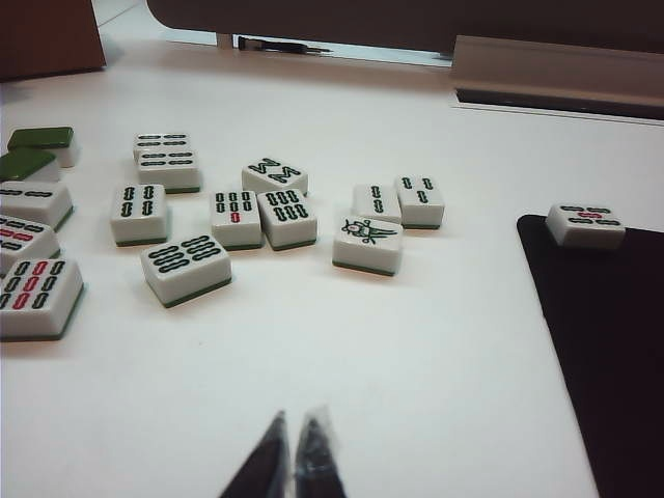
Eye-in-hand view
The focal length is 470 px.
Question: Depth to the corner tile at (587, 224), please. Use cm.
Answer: 33.5

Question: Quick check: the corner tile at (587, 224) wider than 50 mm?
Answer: No.

